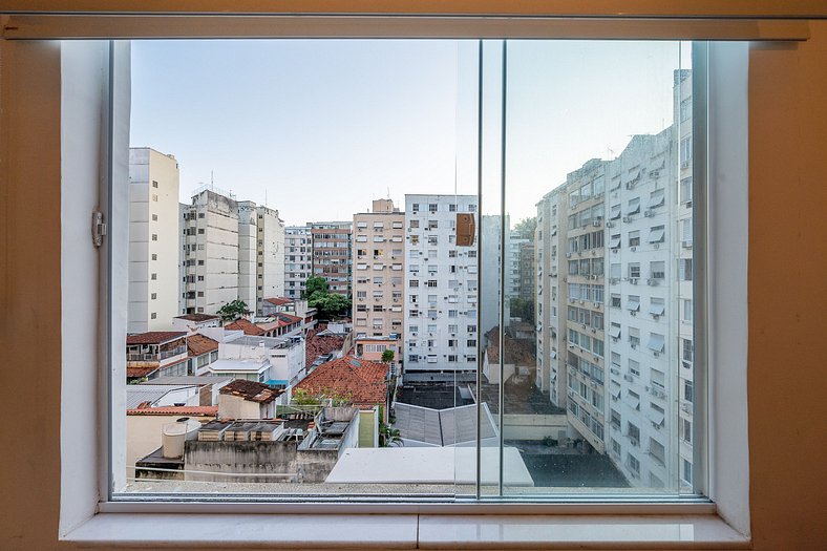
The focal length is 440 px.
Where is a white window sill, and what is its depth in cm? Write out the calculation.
Location: (399, 529)
Endpoints: (68, 534), (745, 539)
Apparent size = √((745 - 68)² + (539 - 534)²) = 677 px
Physical size ≈ 145.5 cm
Depth = focal length × physical size / apparent size = 440 × 145.5 / 677 = 94.6 cm
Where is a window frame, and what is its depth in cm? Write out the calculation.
Location: (637, 510)
Endpoints: (65, 500), (742, 321)
Apparent size = √((742 - 65)² + (500 - 321)²) = 700 px
Physical size ≈ 155.6 cm
Depth = focal length × physical size / apparent size = 440 × 155.6 / 700 = 97.8 cm
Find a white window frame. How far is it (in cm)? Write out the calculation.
Location: (400, 515)
Endpoints: (64, 389), (741, 389)
Apparent size = 741 - 64 = 677 px
Physical size ≈ 148.1 cm
Depth = focal length × physical size / apparent size = 440 × 148.1 / 677 = 96.3 cm
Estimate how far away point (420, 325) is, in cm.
113.0
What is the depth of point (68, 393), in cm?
94.7
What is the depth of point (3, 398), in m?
0.914
